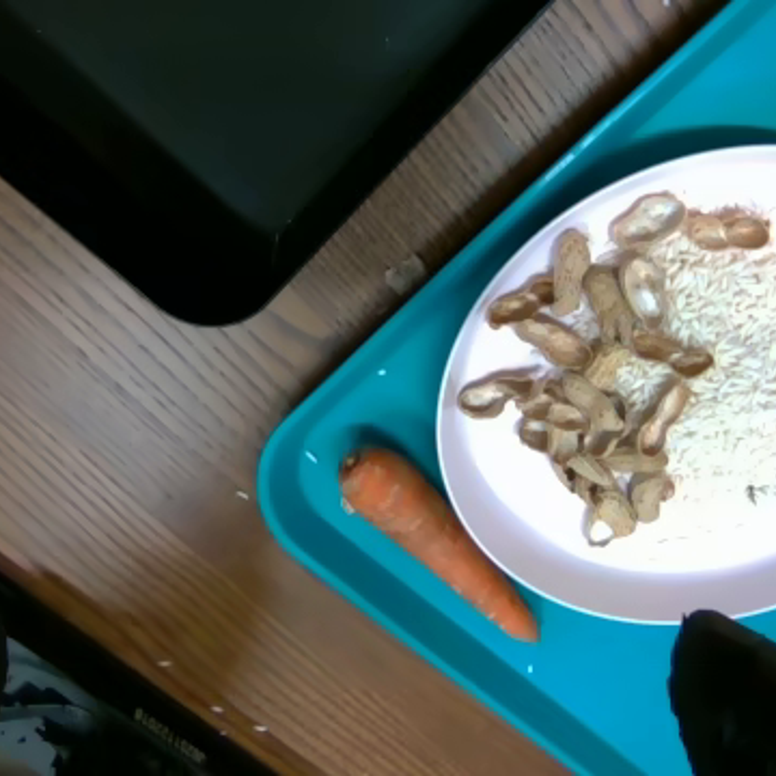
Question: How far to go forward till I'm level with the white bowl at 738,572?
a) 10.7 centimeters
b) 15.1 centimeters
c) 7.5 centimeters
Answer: b) 15.1 centimeters

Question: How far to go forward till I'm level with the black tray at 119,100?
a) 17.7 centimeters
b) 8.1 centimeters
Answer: a) 17.7 centimeters

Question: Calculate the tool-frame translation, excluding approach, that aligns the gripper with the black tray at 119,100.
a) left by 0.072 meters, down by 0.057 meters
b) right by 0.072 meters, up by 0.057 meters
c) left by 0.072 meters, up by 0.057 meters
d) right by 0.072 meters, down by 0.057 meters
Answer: c) left by 0.072 meters, up by 0.057 meters

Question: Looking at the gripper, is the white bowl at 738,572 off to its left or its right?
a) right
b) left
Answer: a) right

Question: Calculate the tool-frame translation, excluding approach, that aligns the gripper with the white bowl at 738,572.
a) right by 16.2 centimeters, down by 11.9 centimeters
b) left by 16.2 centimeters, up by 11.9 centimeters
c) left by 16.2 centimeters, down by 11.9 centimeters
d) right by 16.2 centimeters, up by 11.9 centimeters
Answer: a) right by 16.2 centimeters, down by 11.9 centimeters

